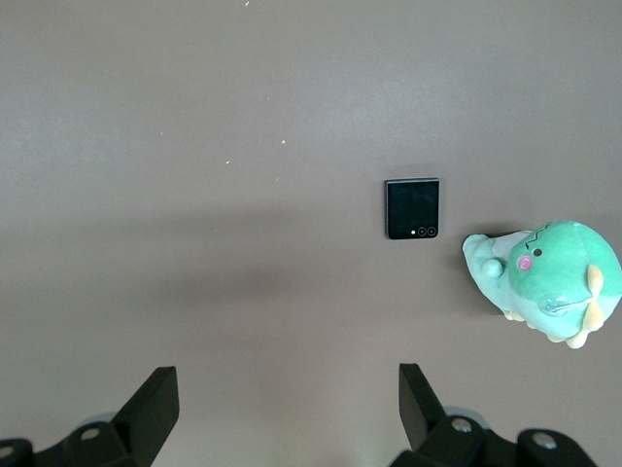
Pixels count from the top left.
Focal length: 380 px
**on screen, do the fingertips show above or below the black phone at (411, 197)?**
In the frame, the fingertips are below the black phone at (411, 197).

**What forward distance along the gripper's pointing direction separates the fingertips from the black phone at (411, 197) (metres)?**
Something like 0.365 metres.

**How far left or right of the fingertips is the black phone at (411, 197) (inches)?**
Something like 5.9 inches to the right.

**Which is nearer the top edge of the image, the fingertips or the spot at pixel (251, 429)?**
The fingertips are nearer the top of the image than the spot at pixel (251, 429).

